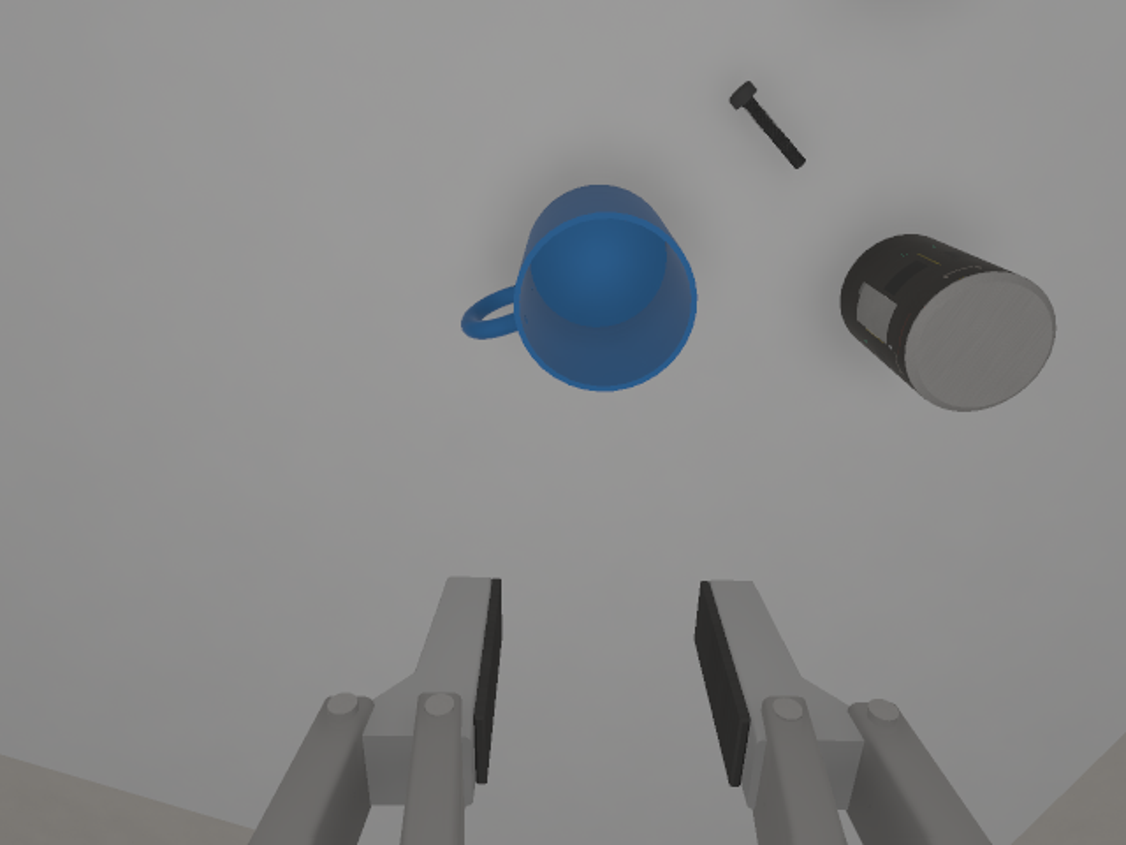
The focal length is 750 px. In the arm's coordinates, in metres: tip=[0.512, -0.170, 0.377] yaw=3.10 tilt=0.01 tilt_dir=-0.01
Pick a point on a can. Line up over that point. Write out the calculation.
Can: at (949, 321)
Where the gripper would land: (580, 260)
Offset right in the picture ≈ 0.181 m
Offset up in the picture ≈ -0.003 m
Picture right, in the arm's axes = (cos(yaw), sin(yaw)) = (cos(3.10), sin(3.10)) = (-0.999, 0.042)
Picture up, in the arm's axes = (-sin(yaw), cos(yaw)) = (-0.042, -0.999)
Move = offset right · picture right + offset up · picture up = 0.181 · (-0.999, 0.042) + (-0.003) · (-0.042, -0.999) = (-0.181, 0.011) m
New position = tip + move = (0.512, -0.170) + (-0.181, 0.011) = (0.331, -0.159) m
Length of the move = √((-0.181)² + 0.011²) = 0.181 m
Already lined up (within 0.02 m)? 0.181 ≥ 0.02, so no
